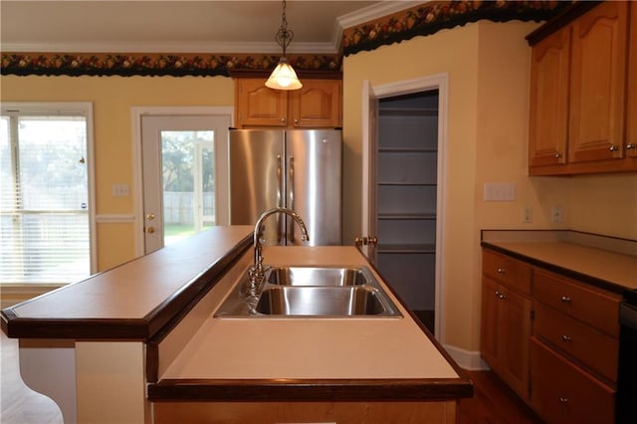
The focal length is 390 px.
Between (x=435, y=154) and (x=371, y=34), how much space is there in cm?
141

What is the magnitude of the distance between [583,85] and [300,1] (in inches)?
76.2

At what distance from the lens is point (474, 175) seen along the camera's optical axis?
2.57 meters

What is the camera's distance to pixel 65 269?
402 centimetres

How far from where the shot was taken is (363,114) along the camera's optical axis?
236cm

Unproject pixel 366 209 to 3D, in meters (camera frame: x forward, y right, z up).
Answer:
(2.44, 0.30, 0.02)

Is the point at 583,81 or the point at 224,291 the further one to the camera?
the point at 583,81

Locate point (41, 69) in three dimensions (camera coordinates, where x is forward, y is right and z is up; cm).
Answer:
(386, -274, 141)

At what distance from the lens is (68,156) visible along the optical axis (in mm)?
3961

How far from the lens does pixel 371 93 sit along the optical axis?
2500 mm

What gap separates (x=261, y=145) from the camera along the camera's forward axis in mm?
3023

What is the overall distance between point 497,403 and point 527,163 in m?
1.50

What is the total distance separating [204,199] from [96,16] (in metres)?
1.78

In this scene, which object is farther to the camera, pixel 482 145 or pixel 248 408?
pixel 482 145

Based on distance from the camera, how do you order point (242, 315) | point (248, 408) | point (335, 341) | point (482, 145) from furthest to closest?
point (482, 145), point (242, 315), point (335, 341), point (248, 408)

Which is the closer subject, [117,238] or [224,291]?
[224,291]

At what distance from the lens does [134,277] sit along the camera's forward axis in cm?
94

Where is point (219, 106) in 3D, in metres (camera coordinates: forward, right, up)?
(3.92, -0.99, 1.06)

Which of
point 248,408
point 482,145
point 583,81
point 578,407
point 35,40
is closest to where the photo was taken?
point 248,408

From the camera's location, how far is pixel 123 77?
3893 mm

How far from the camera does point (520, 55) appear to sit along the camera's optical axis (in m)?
2.53

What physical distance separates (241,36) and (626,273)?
3.39m

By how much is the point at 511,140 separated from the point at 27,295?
4.67 meters
